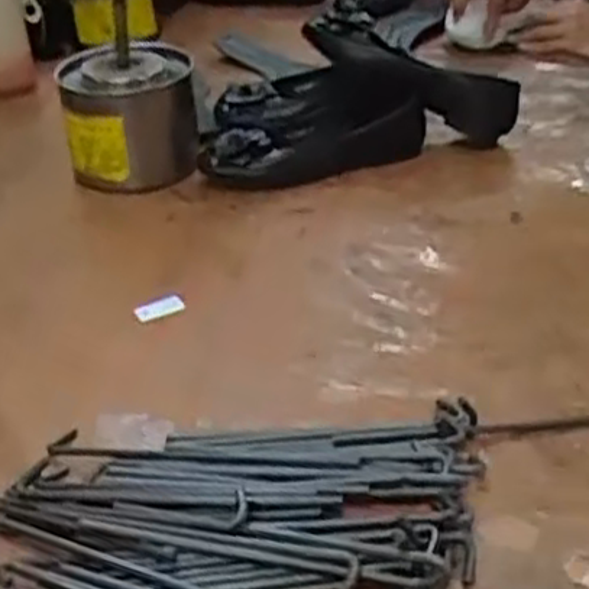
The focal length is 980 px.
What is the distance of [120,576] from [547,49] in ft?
3.05

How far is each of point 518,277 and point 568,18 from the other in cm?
63.5

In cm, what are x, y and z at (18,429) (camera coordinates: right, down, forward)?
(-20.2, 9.8, 71.4)

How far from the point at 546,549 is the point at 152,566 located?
0.22m

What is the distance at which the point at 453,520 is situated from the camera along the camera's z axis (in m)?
0.57

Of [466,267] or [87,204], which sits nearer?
[466,267]

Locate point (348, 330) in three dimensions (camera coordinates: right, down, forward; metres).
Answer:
(0.042, 0.028, 0.771)

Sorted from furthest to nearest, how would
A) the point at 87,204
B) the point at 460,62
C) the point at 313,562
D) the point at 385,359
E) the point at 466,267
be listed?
the point at 460,62 > the point at 87,204 > the point at 466,267 > the point at 385,359 > the point at 313,562

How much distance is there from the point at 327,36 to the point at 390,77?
7.7cm

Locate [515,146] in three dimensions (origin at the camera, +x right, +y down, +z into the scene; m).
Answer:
(0.231, -0.154, 1.033)

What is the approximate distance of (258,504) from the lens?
0.59 m

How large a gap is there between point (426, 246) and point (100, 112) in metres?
0.34

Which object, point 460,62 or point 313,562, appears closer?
point 313,562

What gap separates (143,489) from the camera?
610mm

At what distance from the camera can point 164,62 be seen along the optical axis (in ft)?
3.33

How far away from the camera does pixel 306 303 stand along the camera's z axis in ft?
2.62

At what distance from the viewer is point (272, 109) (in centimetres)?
107.2

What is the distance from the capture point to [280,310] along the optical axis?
2.607 feet

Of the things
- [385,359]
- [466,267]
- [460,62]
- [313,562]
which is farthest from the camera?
[460,62]

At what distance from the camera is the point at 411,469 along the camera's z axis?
24.02 inches

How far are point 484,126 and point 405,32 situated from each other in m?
0.30

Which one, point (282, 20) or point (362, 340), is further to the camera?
point (282, 20)

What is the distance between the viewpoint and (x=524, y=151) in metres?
1.02
